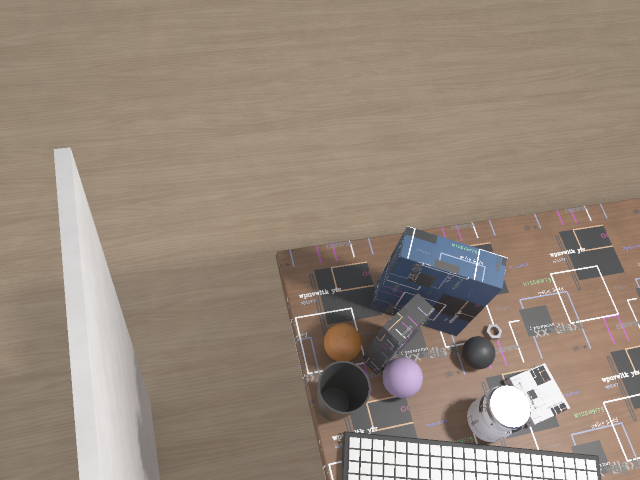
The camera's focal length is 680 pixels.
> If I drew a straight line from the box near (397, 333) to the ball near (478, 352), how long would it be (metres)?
0.20 m
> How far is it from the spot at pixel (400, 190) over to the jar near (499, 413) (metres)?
1.48 m
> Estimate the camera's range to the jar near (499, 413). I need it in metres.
1.06 m
